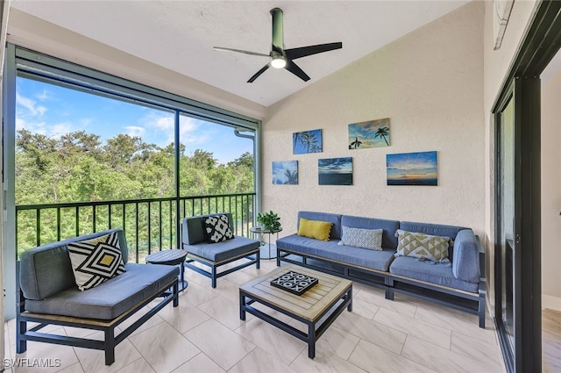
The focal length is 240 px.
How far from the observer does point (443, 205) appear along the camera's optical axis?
3.04m

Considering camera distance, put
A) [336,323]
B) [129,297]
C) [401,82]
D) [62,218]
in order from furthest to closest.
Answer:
1. [401,82]
2. [62,218]
3. [336,323]
4. [129,297]

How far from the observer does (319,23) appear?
2.81 m

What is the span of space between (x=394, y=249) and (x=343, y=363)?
72.9 inches

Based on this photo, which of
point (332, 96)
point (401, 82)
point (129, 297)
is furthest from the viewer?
point (332, 96)

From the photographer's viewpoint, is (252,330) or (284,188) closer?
(252,330)

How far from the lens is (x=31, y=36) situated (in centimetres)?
225

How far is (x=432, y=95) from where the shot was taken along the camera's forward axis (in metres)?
3.09

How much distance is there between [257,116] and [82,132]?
278 centimetres

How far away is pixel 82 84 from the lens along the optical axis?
2736mm

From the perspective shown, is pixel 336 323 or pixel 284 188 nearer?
pixel 336 323

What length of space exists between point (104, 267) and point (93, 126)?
1990 millimetres

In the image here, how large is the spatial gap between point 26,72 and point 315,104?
12.0 feet

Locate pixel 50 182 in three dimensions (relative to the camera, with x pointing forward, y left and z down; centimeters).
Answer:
(268, 261, -5)

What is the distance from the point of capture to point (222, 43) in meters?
2.98

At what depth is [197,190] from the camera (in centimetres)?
412

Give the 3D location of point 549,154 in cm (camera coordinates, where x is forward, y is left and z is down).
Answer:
(225, -256, -31)

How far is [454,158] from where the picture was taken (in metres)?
2.96

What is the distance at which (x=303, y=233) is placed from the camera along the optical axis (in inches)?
152

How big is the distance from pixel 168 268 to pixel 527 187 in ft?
9.66

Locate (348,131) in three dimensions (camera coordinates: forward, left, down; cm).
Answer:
(380, -109, -89)

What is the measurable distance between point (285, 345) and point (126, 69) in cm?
347

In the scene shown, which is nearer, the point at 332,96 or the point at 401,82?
the point at 401,82
